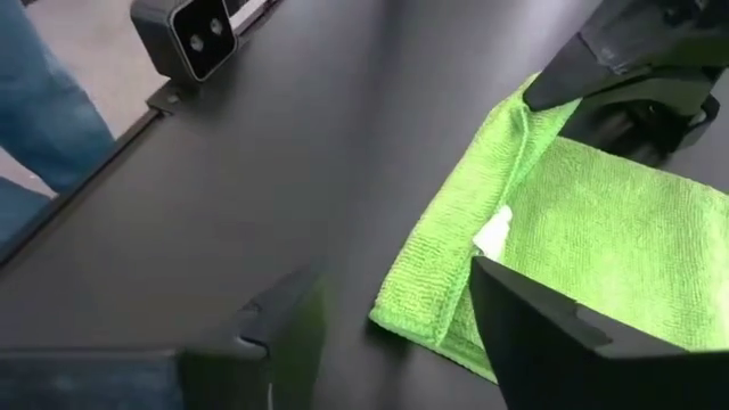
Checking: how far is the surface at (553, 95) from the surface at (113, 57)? approx 1656 millimeters
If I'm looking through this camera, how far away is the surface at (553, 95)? About 181 millimeters from the camera.
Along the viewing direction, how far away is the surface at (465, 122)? That's 238 millimeters.
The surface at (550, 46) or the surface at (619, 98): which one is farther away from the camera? The more distant is the surface at (550, 46).
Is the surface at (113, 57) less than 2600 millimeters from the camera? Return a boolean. true
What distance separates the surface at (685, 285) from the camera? Looks like 180 millimeters.
